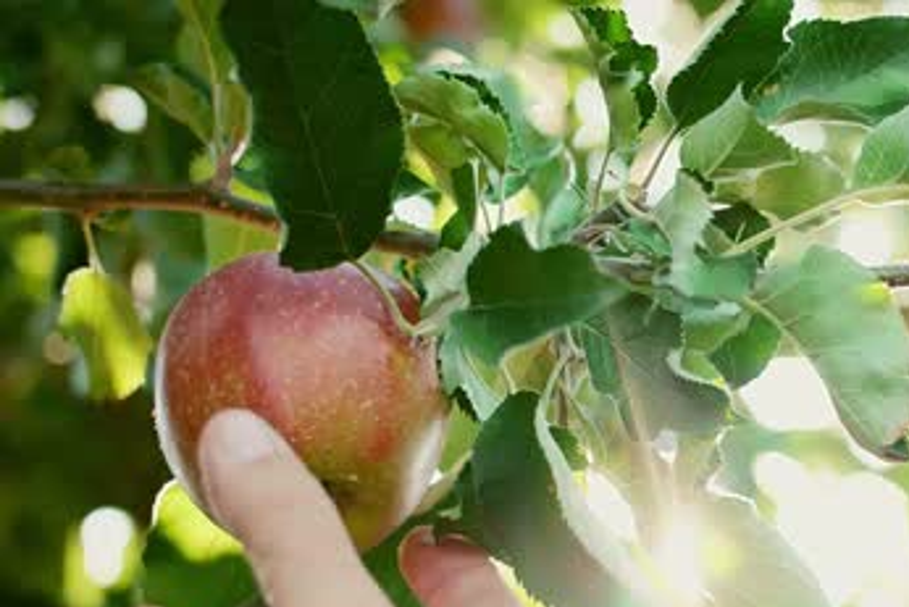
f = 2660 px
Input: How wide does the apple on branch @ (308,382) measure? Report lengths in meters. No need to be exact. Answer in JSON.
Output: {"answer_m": 0.08}
